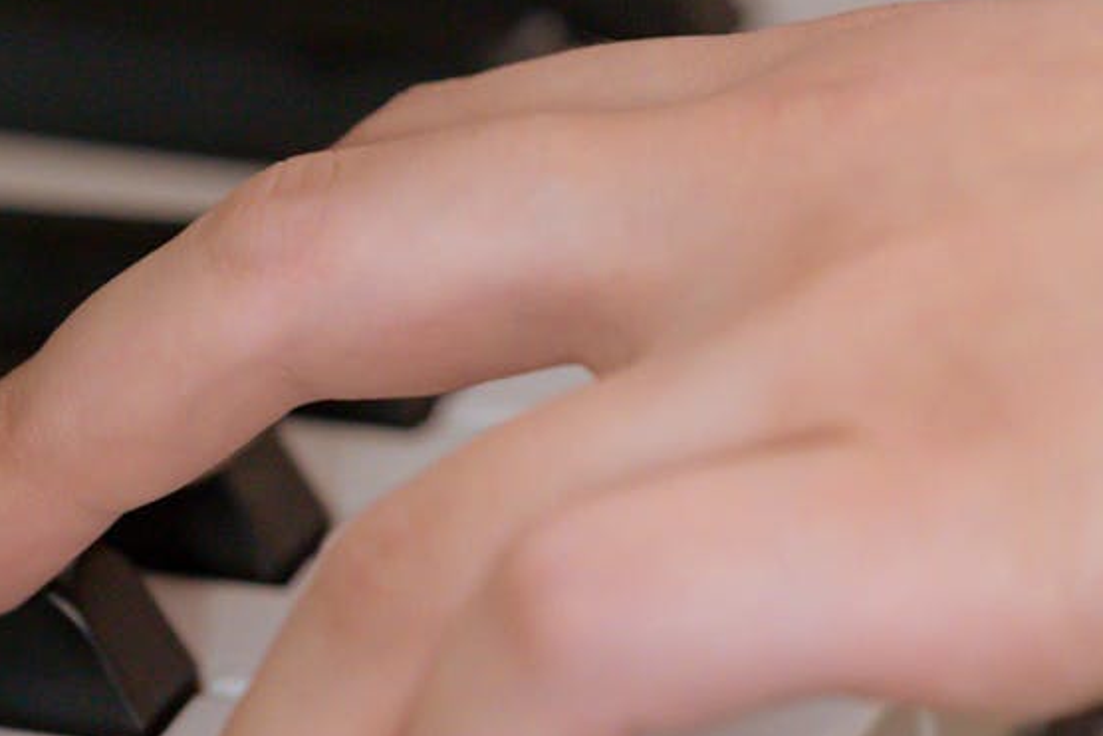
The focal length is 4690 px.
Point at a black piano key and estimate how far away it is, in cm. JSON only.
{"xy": [231, 520], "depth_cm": 33.0}
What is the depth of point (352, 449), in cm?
34.5
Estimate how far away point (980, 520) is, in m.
0.253
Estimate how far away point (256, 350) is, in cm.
29.3
